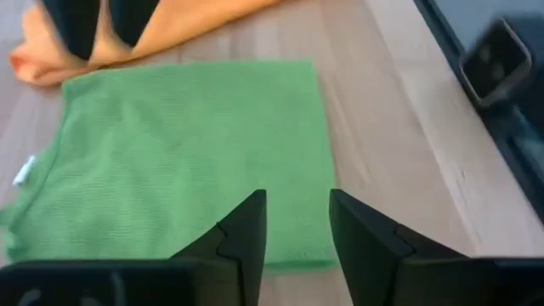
**What's the distance from my viewpoint to the orange towel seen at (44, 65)? Round it. Spell it out.**
Twenty-four centimetres.

**Which one's closer to the fingers, the cloth seen at (182, 136) or the small white label?**
The cloth.

**How far must the end effector travel sideways and vertically to aim directly at the orange towel? Round it. Spell it out.**
Twenty-one centimetres to the left, five centimetres up.

